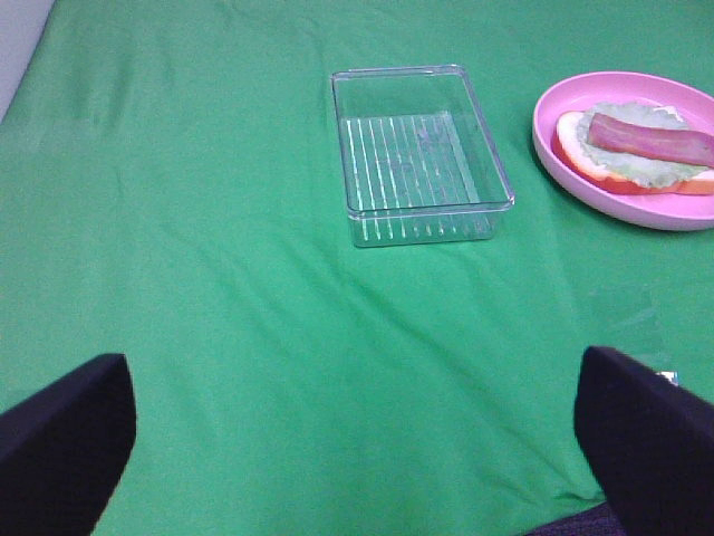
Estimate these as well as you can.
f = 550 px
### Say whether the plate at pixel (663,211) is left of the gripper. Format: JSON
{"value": false}

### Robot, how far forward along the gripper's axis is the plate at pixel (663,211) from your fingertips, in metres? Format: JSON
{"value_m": 0.329}

